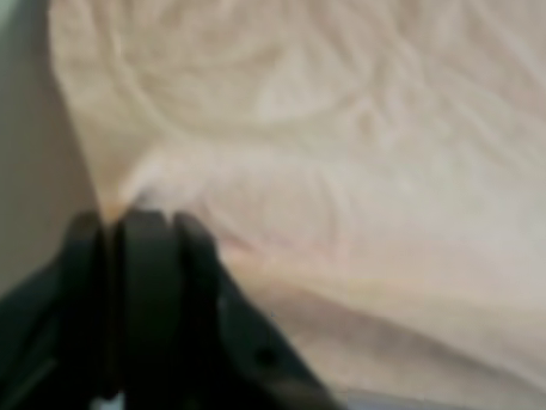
please estimate depth for the spot at pixel (159, 325)
(Unit: millimeters)
91 mm

Can you estimate how far the spot at pixel (20, 83) is from the spot at pixel (134, 85)? (Unit: millimeters)
32 mm

please estimate depth for the spot at pixel (134, 85)
(Unit: millimeters)
185 mm

The spot at pixel (20, 83): how much farther than the spot at pixel (60, 308)? (Unit: millimeters)
88 mm

Report the point-to-point distance between the spot at pixel (507, 25) and the spot at pixel (290, 85). (Unit: millimeters)
101 mm

Depth reading at the spot at pixel (507, 25)? (Unit: millimeters)
270 mm

what depth is the spot at pixel (402, 87) at
(Unit: millimeters)
234 mm

